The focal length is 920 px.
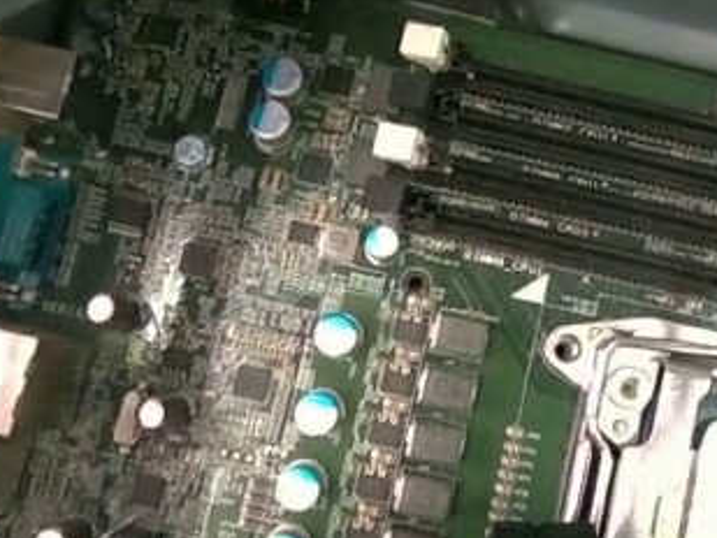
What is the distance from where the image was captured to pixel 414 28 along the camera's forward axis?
0.573 ft

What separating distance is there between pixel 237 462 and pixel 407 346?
0.131 ft

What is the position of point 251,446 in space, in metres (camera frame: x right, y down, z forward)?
(-0.020, 0.035, 0.187)

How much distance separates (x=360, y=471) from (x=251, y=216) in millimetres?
55

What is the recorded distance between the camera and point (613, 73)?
0.618ft

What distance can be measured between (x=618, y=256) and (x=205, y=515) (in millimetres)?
96

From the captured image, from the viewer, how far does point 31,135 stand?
0.20m

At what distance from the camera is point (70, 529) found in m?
0.18

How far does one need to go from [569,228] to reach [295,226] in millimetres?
56

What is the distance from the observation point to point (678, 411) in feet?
0.57

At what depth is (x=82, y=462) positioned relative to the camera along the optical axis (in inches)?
7.43

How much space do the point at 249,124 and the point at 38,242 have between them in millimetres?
47

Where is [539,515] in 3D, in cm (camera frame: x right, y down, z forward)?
(3.6, 4.9, 18.1)

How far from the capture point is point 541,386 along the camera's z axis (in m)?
0.18

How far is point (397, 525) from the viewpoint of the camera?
181mm

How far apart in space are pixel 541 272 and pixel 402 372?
0.114 feet

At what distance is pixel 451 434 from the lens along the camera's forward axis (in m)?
0.18

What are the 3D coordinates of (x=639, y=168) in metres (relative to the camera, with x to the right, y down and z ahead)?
(0.058, -0.021, 0.185)
